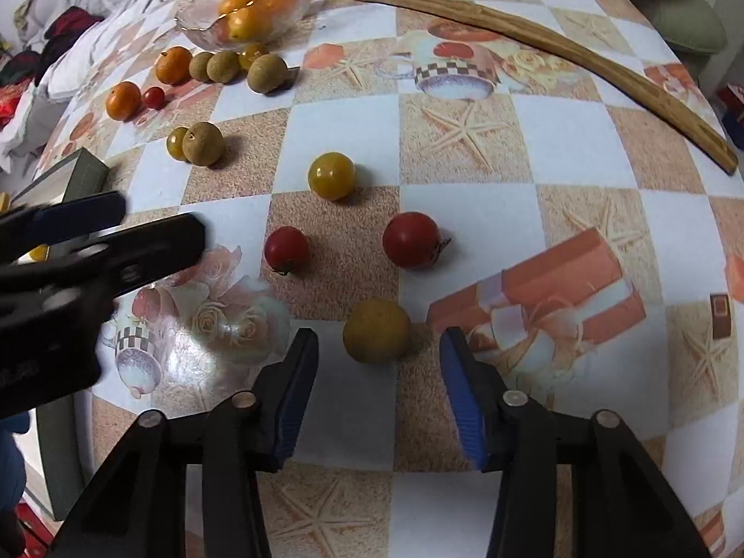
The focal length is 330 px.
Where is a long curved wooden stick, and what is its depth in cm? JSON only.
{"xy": [517, 28], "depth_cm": 17.3}
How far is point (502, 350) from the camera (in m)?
0.122
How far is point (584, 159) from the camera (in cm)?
14.5
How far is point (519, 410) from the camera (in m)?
0.070
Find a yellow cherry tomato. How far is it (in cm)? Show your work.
Pixel: (330, 173)
Endpoints: (324, 198), (339, 153)
Apparent size = √((339 - 324)² + (198 - 153)²) = 47 px
Real size ≈ 2.2 cm
Depth = focal length · real size / apparent size = 330 · 2.2 / 47 = 15.4 cm
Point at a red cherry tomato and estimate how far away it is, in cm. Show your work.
Pixel: (286, 247)
Endpoints: (278, 227), (293, 271)
Apparent size = √((293 - 278)² + (271 - 227)²) = 46 px
Real size ≈ 2.0 cm
Depth = focal length · real size / apparent size = 330 · 2.0 / 46 = 14.3 cm
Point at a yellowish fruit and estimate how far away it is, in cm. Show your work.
Pixel: (375, 336)
Endpoints: (343, 330), (409, 330)
Apparent size = 409 - 343 = 66 px
Real size ≈ 2.4 cm
Depth = focal length · real size / apparent size = 330 · 2.4 / 66 = 12.0 cm
